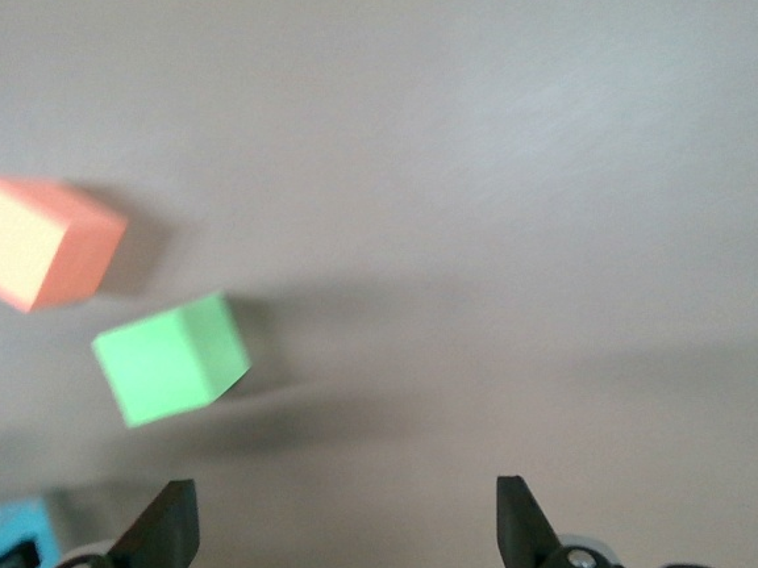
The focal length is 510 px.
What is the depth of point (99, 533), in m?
0.403
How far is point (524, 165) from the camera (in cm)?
32.5
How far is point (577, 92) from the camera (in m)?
0.315
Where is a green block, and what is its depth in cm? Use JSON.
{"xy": [170, 359], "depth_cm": 30.3}
